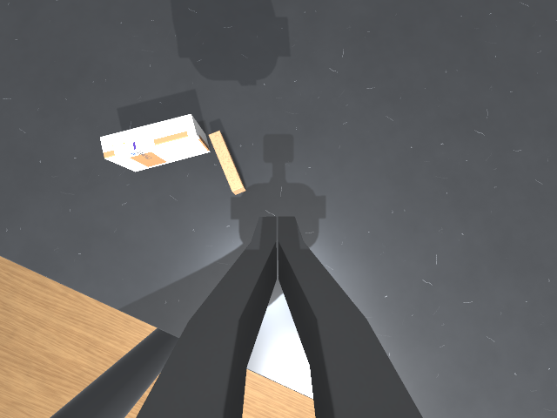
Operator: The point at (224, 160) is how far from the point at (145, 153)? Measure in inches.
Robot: 3 inches.
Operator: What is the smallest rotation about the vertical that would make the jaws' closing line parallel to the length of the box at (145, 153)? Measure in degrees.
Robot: 16 degrees.
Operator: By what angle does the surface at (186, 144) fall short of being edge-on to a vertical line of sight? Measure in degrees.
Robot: 0 degrees.
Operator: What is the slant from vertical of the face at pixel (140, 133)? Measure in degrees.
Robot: 90 degrees.
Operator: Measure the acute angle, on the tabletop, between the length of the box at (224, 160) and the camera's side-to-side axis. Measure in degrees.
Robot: 67 degrees.
